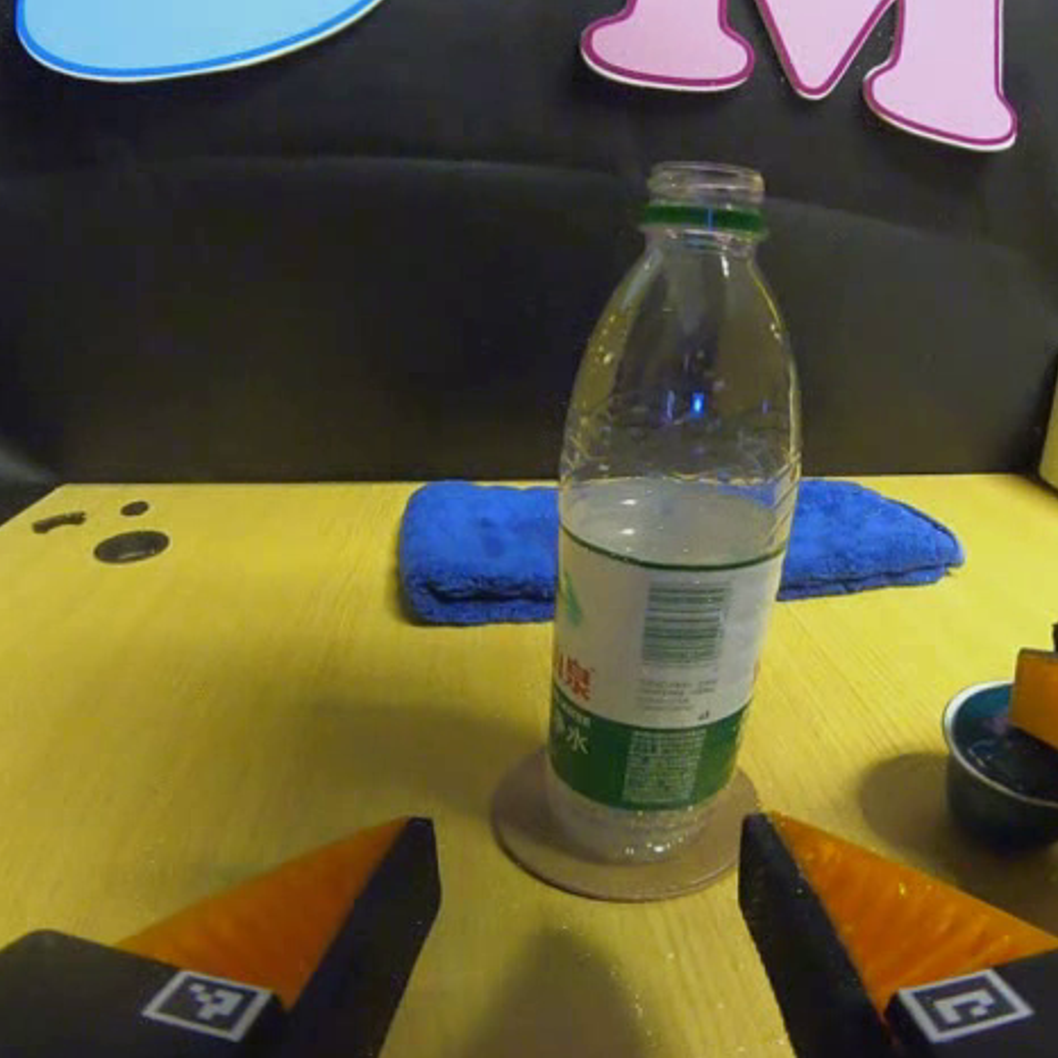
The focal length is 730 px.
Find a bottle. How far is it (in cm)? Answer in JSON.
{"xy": [677, 427], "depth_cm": 15.7}
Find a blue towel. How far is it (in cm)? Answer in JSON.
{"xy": [870, 541], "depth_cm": 43.1}
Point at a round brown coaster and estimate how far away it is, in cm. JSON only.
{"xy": [618, 882], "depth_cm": 20.3}
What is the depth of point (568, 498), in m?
0.175
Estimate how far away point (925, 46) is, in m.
0.380
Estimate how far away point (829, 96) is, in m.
0.400
